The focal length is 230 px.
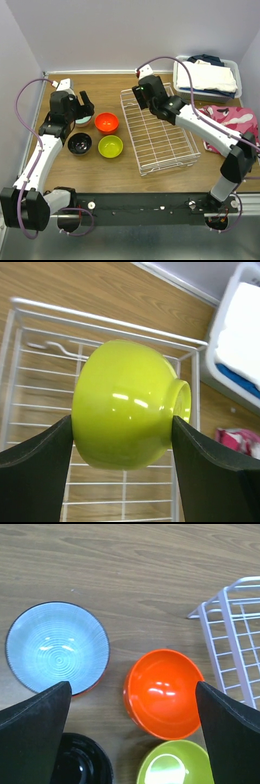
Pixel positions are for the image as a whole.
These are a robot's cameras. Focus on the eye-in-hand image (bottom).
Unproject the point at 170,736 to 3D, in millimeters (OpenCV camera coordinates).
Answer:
(49, 97, 272)

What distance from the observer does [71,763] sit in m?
0.30

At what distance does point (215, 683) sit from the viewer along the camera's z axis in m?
0.39

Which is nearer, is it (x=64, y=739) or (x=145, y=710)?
(x=64, y=739)

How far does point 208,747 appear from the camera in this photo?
0.396ft

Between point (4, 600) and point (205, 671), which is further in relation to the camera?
point (205, 671)

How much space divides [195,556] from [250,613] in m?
0.15

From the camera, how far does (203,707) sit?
0.429 feet

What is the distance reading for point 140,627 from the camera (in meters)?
0.38

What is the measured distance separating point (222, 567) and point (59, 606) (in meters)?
0.33

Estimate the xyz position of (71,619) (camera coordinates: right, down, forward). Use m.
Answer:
(-0.072, -0.042, 0.291)

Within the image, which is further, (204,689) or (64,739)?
(64,739)

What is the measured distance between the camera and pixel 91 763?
0.959 ft

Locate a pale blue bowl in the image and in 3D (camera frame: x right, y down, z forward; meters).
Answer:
[57, 648], at (-0.092, -0.008, 0.303)

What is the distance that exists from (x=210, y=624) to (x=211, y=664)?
73 mm

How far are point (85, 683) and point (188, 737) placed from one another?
19.4cm

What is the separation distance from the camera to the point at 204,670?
1.288 ft

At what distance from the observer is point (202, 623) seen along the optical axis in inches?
13.93

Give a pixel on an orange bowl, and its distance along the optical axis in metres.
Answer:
(162, 693), 0.318 metres
